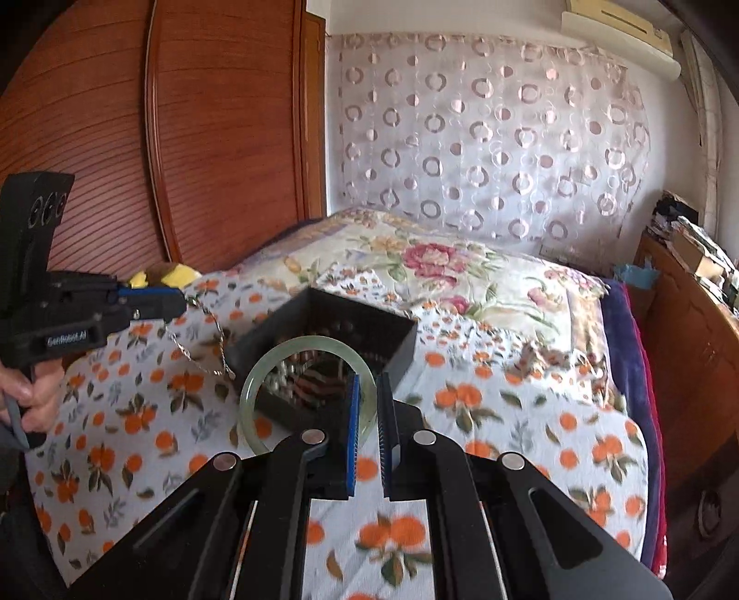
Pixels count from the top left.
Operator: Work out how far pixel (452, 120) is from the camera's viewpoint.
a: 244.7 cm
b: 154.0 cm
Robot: b: 154.0 cm
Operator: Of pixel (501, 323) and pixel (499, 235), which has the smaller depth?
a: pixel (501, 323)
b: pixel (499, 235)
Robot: a: pixel (501, 323)
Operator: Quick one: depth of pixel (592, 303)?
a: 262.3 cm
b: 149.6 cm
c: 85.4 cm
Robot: c: 85.4 cm
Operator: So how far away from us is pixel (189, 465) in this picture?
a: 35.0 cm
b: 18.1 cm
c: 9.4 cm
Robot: b: 18.1 cm
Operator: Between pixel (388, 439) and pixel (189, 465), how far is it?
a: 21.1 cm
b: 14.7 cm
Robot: a: 21.1 cm
